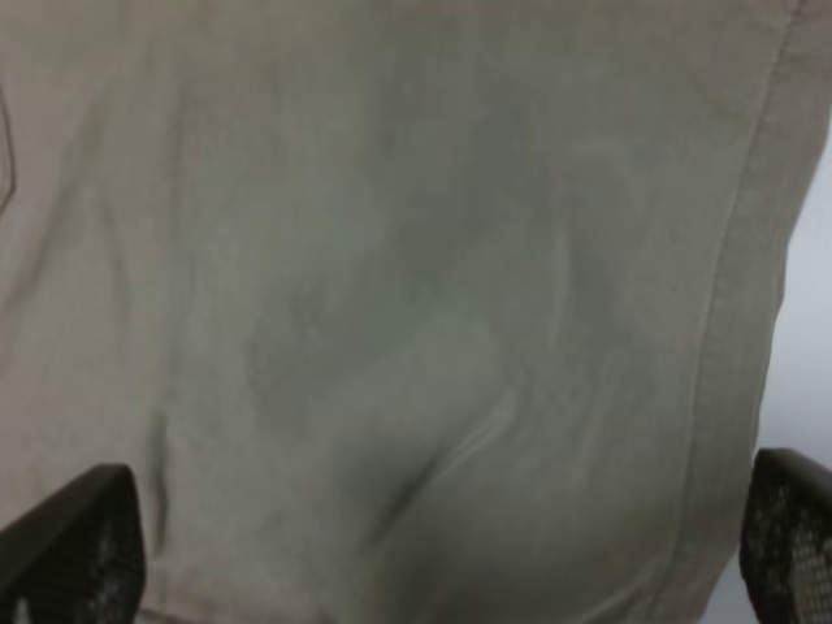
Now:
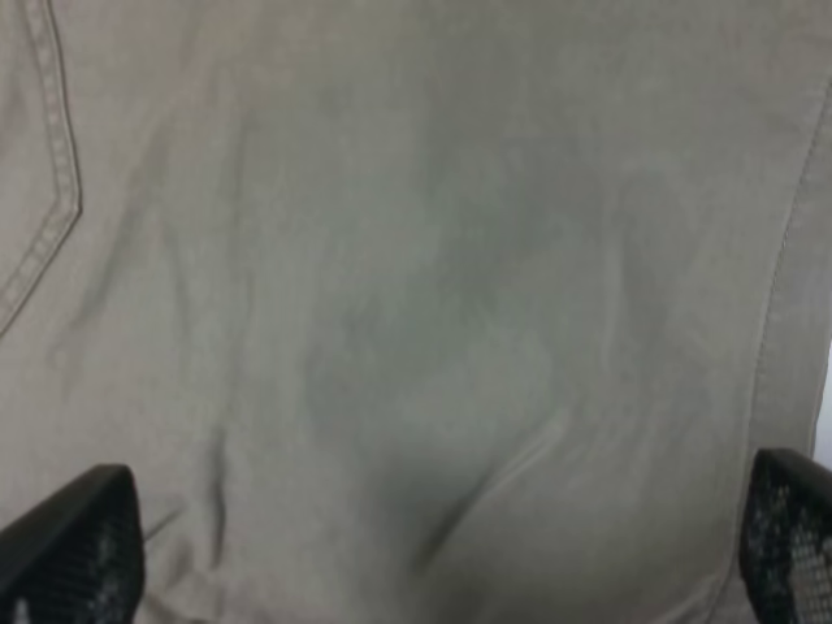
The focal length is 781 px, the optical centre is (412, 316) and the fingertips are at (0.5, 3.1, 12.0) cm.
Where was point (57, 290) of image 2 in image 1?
out of view
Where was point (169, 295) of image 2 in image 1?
[106, 276]
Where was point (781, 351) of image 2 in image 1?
[725, 338]
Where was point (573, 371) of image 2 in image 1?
[520, 357]
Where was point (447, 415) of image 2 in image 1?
[393, 400]
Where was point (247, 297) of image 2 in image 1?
[187, 279]
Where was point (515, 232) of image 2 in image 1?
[461, 217]
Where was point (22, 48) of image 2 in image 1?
out of view
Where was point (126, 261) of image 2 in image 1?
[61, 241]
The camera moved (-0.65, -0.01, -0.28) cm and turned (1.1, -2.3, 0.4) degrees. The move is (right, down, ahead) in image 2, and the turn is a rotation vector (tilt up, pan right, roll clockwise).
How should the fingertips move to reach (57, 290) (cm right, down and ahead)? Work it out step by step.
Same point in image 1: out of view, so can't triangulate
Depth: about 22.5 cm
Right of the camera = (x - centre x) * depth / focal length = (57 - 412) * 22.5 / 781 = -10.2 cm
Down from the camera = (y - centre y) * depth / focal length = (290 - 316) * 22.5 / 781 = -0.7 cm
Offset = (right, down, depth) - fingertips = (-10.2, -0.7, 22.5) - (0.5, 3.1, 12.0) = (-10.7, -3.8, 10.5) cm
Between the fingers? no
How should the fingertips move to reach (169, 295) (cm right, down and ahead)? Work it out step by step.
Same point in image 1: (106, 276)
Lens distortion: small
Without the rotation = (106, 276) rotated by (-1.1, 2.3, -0.4) degrees = (142, 293)
Disparity in x = 142 - 169 = -27 px
Pixels from centre = 142 - 412 = -270 px
Depth = (focal length * move right - pixels from centre * move ahead) / disparity = (781 * (-0.65) - (-270) * (-0.28)) / (-27) = (-507.65 - 75.6) / (-27) = -583.25 / (-27) = 21.6 cm
Right of the camera = (x - centre x) * depth / focal length = (169 - 412) * 21.6 / 781 = -6.7 cm
Down from the camera = (y - centre y) * depth / focal length = (295 - 316) * 21.6 / 781 = -0.6 cm
Offset = (right, down, depth) - fingertips = (-6.7, -0.6, 21.6) - (0.5, 3.1, 12.0) = (-7.2, -3.7, 9.6) cm
Between the fingers? no
